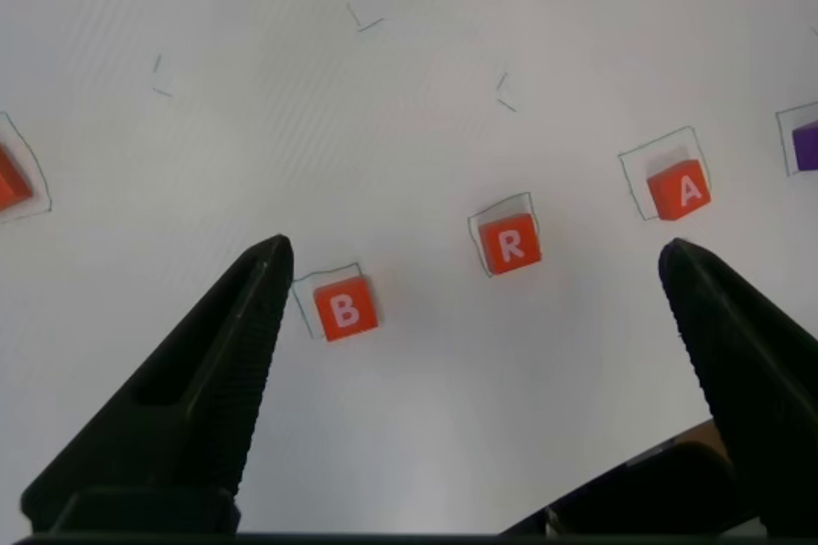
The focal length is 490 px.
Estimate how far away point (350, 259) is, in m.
0.281
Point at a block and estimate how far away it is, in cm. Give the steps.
Pixel: (677, 186)
Edge pixels: (654, 202), (705, 177)
Span in the image = sqrt((705 - 654)^2 + (202 - 177)^2) = 57 px
Physical span: about 3.4 cm
Distance = focal length * physical span / span in the image = 490 * 3.4 / 57 = 29.2 cm
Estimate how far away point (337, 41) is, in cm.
26.2
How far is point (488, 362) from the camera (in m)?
0.309
